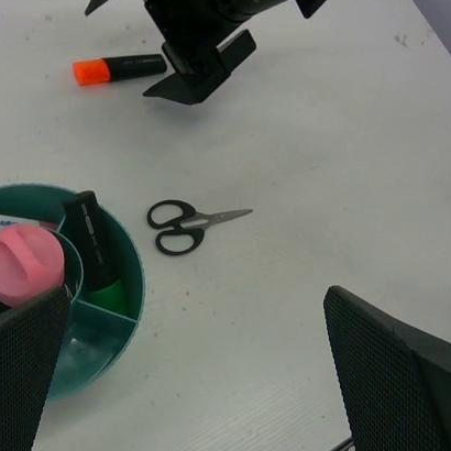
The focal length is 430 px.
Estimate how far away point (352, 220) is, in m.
0.51
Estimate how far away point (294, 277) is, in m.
0.46
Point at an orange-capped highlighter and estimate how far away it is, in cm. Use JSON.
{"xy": [118, 68], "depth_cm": 46.5}
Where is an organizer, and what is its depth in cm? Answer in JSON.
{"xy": [99, 333], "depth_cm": 34.3}
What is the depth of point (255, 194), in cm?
48.0
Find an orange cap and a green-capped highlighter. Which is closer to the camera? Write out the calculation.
Orange cap: pixel (91, 72), depth ≈ 45.2 cm
Green-capped highlighter: pixel (84, 228), depth ≈ 29.9 cm
Depths: 29.9 < 45.2
Closer to the camera: green-capped highlighter
